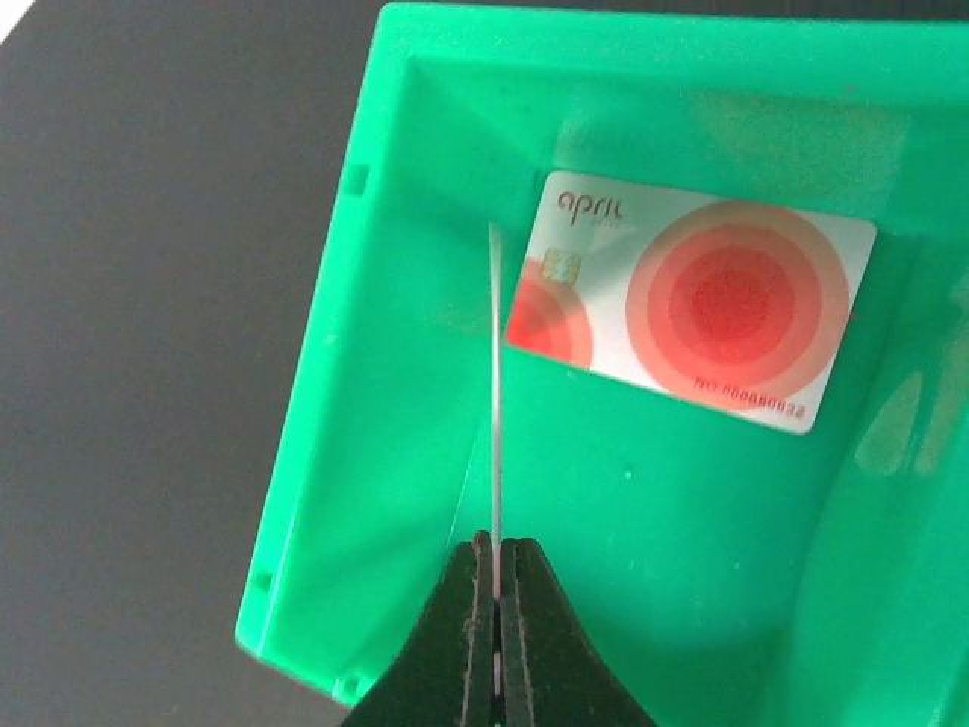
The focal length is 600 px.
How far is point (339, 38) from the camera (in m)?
0.221
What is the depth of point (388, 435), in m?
0.146
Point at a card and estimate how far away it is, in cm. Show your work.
Position in the image: (701, 299)
Edge pixels: (530, 241), (843, 331)
Size in pixels = √((843 - 530)² + (331 - 241)²) = 326 px
Physical size ≈ 8.7 cm
Depth = focal length · physical size / size in pixels = 600 · 8.7 / 326 = 16.0 cm
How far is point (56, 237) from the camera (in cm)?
30.0
